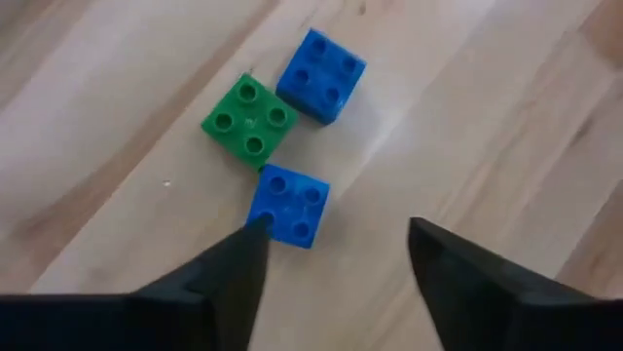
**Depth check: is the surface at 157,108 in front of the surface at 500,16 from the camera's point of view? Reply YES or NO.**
YES.

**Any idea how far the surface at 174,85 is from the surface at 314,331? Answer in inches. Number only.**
5.7

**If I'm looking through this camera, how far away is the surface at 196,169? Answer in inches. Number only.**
6.2

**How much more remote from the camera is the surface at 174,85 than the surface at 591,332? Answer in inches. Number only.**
4.3

